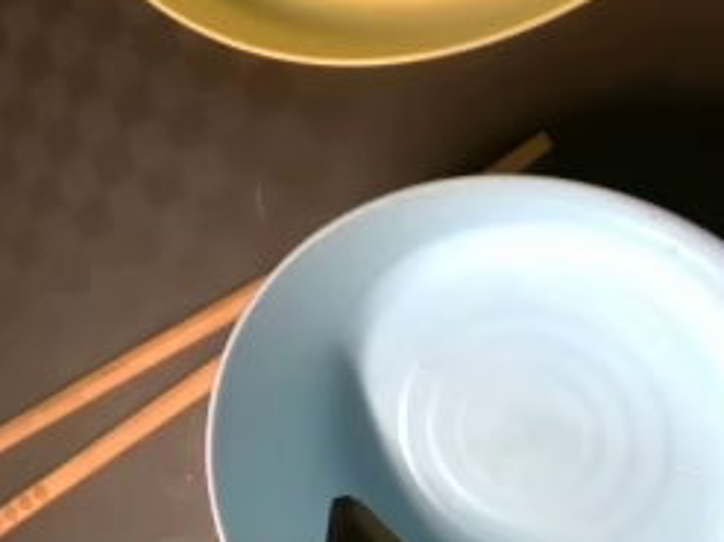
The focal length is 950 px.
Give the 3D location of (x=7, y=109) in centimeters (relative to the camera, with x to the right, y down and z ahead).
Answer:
(-10.4, -4.8, 26.5)

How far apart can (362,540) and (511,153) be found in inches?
6.08

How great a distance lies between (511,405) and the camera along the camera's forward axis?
23.3 centimetres

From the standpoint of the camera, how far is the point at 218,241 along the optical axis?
0.252 m

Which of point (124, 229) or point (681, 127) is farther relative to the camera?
point (124, 229)

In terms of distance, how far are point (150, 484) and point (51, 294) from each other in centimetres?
6.2

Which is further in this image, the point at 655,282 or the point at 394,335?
the point at 394,335

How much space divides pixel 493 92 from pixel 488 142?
11 mm

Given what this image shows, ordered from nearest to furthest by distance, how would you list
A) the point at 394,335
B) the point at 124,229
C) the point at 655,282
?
the point at 655,282 < the point at 394,335 < the point at 124,229

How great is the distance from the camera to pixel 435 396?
237 millimetres

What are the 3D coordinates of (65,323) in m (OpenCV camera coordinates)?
(-0.086, 0.016, 0.268)

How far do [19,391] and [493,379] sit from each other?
13.9 cm

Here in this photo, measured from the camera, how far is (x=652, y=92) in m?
0.220

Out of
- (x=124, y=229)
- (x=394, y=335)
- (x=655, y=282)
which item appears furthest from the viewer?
(x=124, y=229)

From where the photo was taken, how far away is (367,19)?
0.228 metres

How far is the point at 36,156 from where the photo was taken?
0.868ft

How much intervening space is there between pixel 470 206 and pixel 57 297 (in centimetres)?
13.2

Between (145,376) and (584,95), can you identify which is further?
(145,376)

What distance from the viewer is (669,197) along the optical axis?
0.729ft

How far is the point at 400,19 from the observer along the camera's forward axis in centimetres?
22.6

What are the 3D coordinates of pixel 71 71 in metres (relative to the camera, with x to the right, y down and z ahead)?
(-0.081, -0.056, 0.258)

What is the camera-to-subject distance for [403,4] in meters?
0.228

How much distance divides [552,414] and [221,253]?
89 mm
